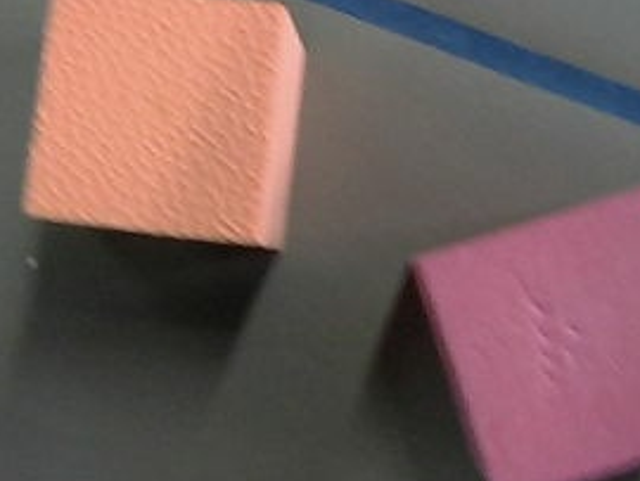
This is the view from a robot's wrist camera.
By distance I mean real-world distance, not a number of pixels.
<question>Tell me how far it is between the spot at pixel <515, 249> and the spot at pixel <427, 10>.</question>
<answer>94mm</answer>
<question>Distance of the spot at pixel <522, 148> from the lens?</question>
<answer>326mm</answer>
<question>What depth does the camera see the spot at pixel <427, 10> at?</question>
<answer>328mm</answer>
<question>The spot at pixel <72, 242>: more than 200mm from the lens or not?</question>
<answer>Yes</answer>
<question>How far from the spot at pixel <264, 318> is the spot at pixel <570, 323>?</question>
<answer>99mm</answer>
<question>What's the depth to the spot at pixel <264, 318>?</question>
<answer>329mm</answer>
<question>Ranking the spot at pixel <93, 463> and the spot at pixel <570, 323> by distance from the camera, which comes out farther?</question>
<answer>The spot at pixel <93, 463></answer>
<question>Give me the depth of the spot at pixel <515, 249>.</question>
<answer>269mm</answer>
